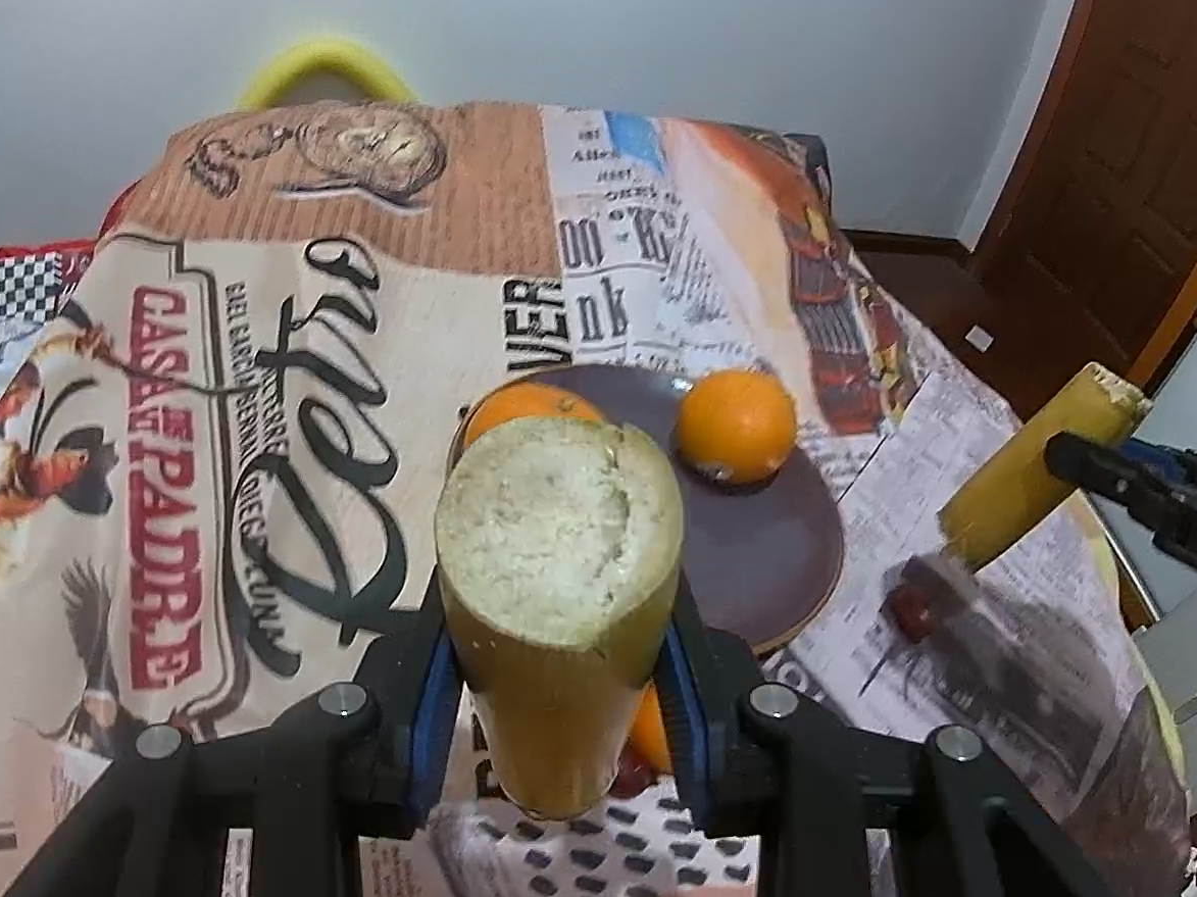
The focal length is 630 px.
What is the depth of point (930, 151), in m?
1.620
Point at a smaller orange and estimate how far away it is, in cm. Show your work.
Location: (522, 396)
Opposite edges: (469, 418), (581, 397)
Apparent size = √((581 − 469)² + (418 − 397)²) = 114 px
Physical size ≈ 4.9 cm
Depth = focal length × physical size ÷ apparent size = 630 × 4.9 ÷ 114 = 27.1 cm
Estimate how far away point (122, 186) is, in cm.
103.3
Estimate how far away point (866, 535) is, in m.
0.311
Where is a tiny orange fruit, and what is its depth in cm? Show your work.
Location: (739, 424)
Opposite edges: (676, 427), (795, 427)
Apparent size = 795 − 676 = 119 px
Physical size ≈ 6.2 cm
Depth = focal length × physical size ÷ apparent size = 630 × 6.2 ÷ 119 = 32.8 cm
